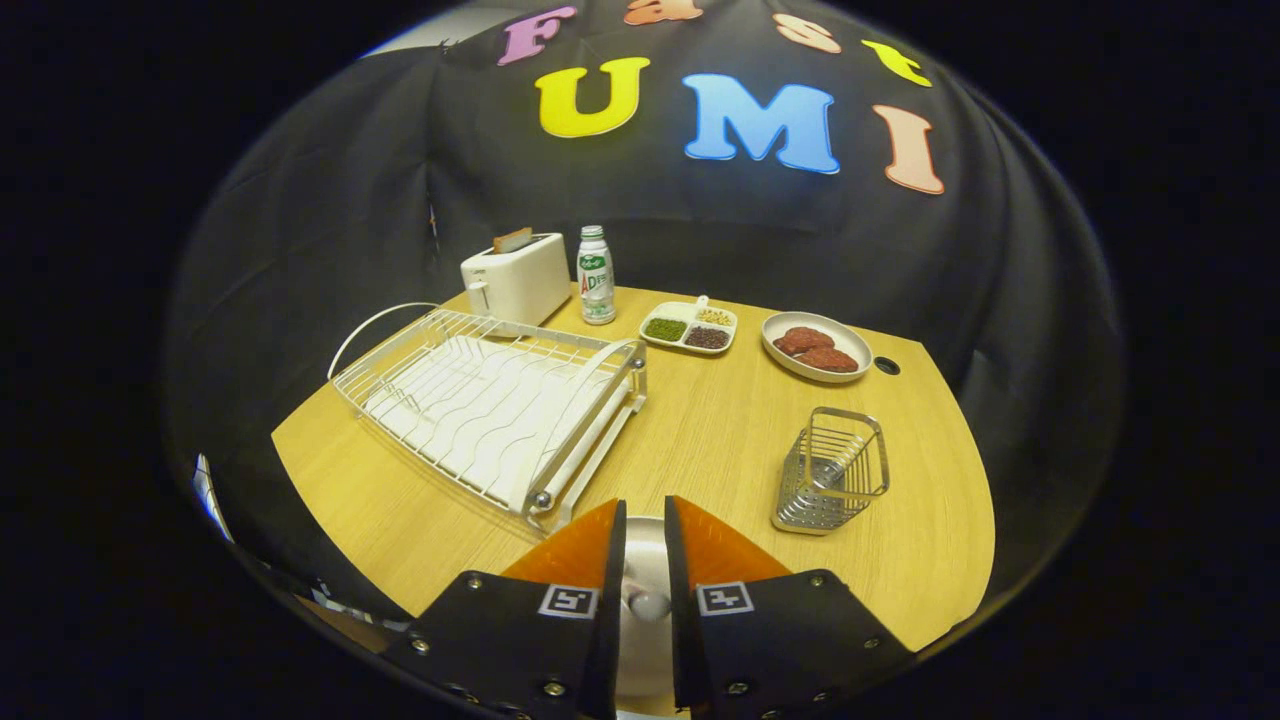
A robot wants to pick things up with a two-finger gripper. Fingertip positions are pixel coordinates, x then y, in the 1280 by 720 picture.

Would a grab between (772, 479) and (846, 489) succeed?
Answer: Yes

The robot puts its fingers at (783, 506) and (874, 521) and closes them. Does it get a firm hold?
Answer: No

